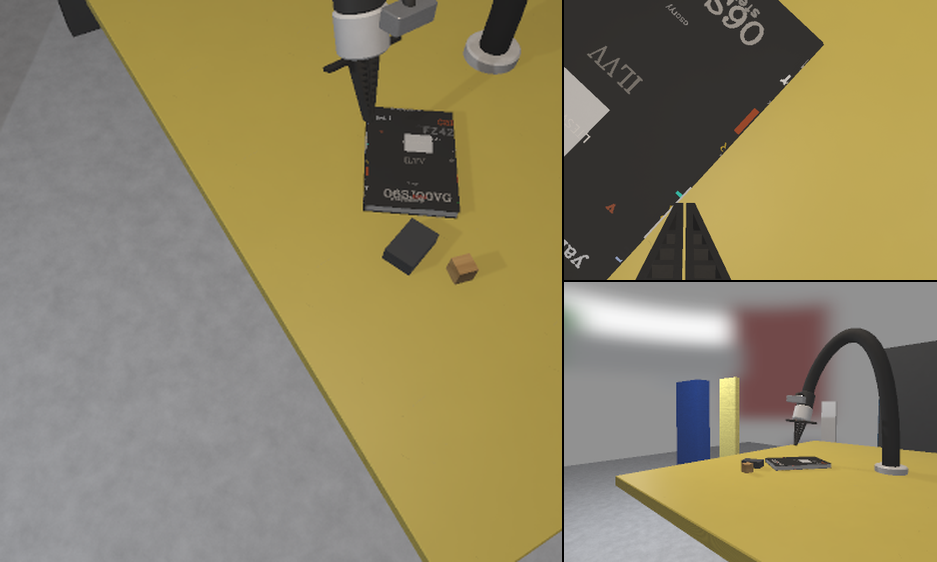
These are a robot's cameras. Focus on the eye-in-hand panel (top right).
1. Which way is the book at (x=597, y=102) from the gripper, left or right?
Left.
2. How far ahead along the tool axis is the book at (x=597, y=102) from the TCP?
2.2 inches.
